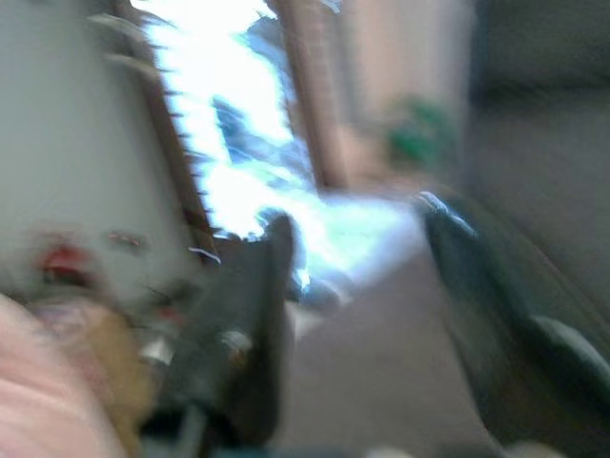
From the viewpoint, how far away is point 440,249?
0.281ft

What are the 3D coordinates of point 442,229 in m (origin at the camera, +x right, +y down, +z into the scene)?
(0.031, 0.001, 0.085)

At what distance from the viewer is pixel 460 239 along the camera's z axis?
0.255ft

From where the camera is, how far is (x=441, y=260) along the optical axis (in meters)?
0.09

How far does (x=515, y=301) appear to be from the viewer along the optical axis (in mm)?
62

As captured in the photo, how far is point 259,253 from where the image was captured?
7.4cm

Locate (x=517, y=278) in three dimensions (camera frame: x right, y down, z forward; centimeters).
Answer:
(3.6, 0.9, 6.4)

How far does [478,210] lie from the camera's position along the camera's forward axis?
0.266ft

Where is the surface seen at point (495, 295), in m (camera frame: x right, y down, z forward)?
(0.033, 0.013, 0.066)

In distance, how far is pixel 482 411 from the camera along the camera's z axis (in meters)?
0.07

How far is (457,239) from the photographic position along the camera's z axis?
79 millimetres

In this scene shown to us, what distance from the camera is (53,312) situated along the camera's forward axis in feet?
2.91
